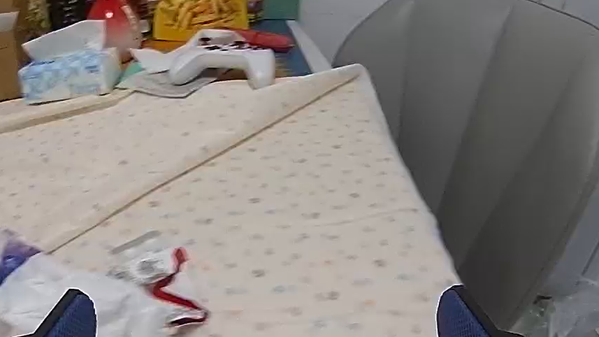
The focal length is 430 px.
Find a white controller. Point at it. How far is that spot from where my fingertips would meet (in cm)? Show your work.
Where the fingertips would meet: pixel (262, 284), depth ≈ 13.1 cm
White controller: pixel (212, 47), depth ≈ 61.2 cm
Ahead = object depth - fingertip depth = 61.2 - 13.1 = 48.1 cm
Right of the fingertips ≈ -7.5 cm
Down from the fingertips ≈ -21.8 cm
Straight-line distance = √(ahead² + right² + down²) = √(48.1² + (-7.5)² + (-21.8)²) = 53.3 cm
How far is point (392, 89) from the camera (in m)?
0.68
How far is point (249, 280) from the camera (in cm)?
29.8
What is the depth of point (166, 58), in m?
0.65
